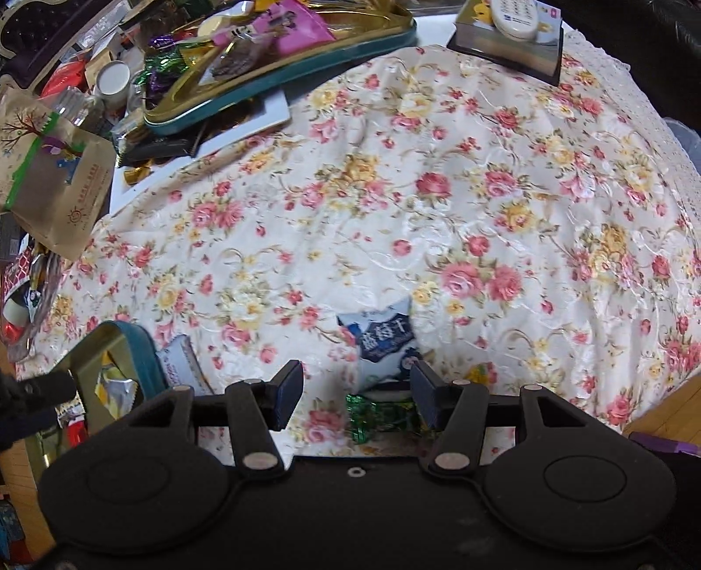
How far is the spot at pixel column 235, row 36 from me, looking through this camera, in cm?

23.3

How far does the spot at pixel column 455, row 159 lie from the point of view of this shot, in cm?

23.9

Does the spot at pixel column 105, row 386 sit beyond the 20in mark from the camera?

No

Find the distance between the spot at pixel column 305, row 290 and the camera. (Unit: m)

0.236

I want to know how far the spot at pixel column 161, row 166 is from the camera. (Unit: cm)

28.9

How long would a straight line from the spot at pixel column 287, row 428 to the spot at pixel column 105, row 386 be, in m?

0.189

